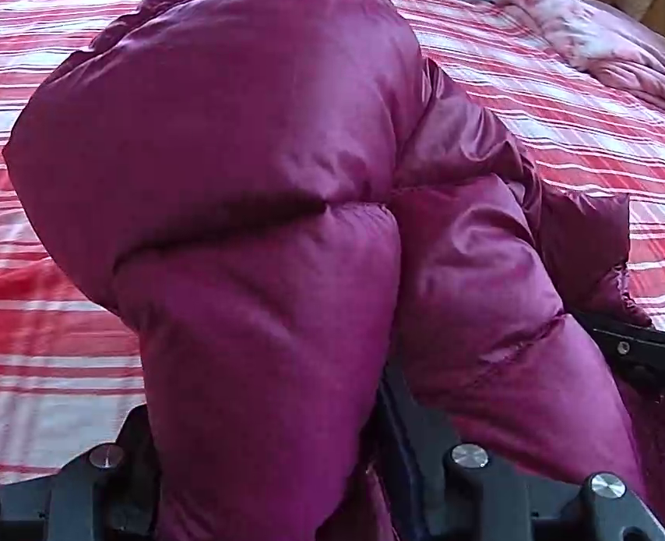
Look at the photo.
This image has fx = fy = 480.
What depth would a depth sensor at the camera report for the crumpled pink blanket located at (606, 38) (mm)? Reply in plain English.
As far as I can tell, the crumpled pink blanket located at (606, 38) is 903 millimetres from the camera.
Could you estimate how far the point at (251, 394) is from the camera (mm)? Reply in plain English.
The point at (251, 394) sits 78 millimetres from the camera.
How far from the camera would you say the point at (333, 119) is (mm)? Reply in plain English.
The camera sees the point at (333, 119) at a depth of 88 millimetres.
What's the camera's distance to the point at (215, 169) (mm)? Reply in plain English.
The z-distance from the camera to the point at (215, 169) is 81 millimetres.
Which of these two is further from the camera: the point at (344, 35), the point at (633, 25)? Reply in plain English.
Checking the point at (344, 35) against the point at (633, 25), the farther from the camera turns out to be the point at (633, 25).
